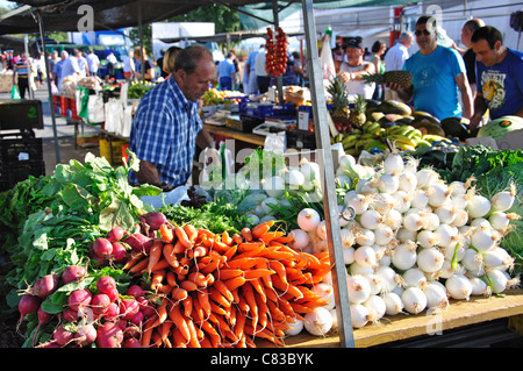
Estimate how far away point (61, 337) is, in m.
1.638
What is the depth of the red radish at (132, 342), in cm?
175.4
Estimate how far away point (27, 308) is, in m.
1.776
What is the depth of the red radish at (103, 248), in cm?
188.5
